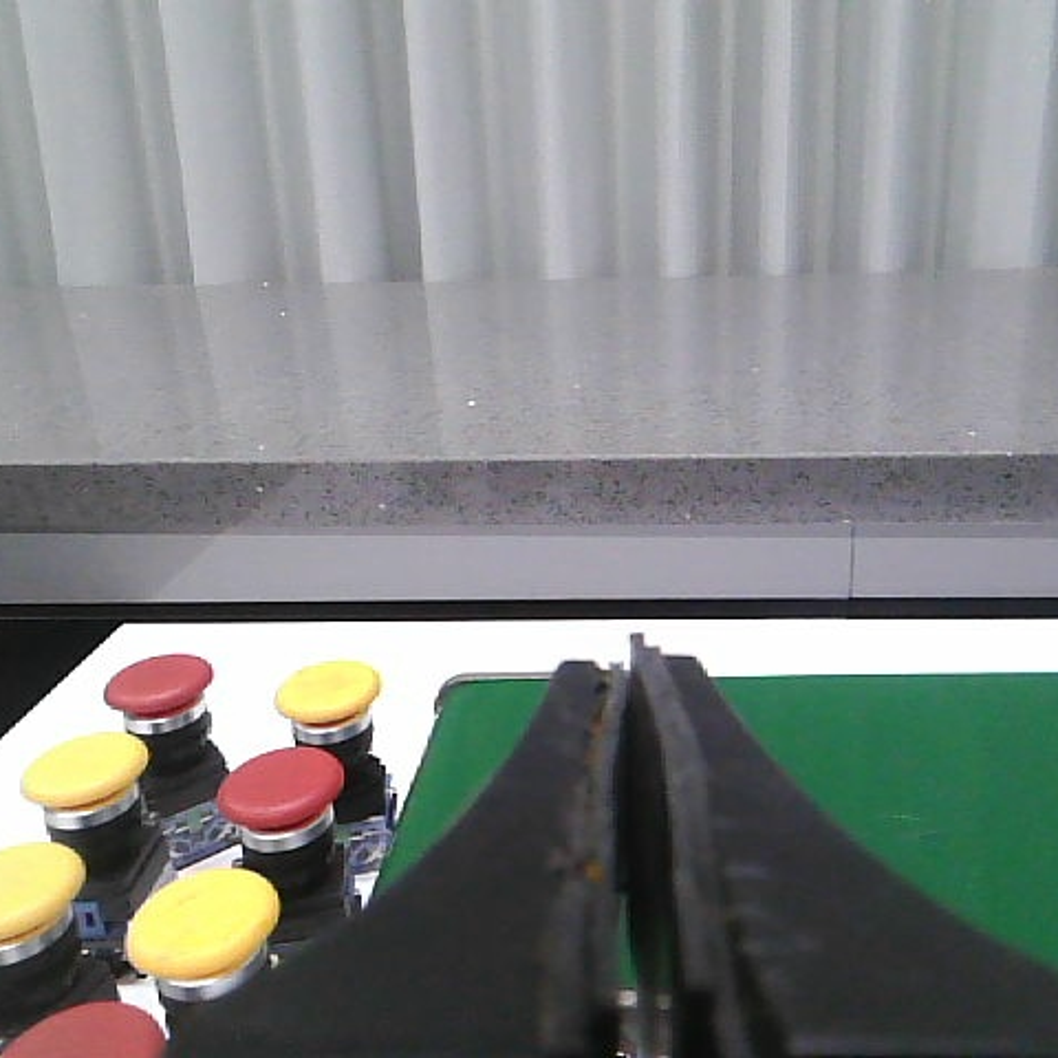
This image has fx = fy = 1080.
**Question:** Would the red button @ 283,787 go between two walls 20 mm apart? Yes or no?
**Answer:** No

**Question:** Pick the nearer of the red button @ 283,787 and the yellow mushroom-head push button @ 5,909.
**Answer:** The yellow mushroom-head push button

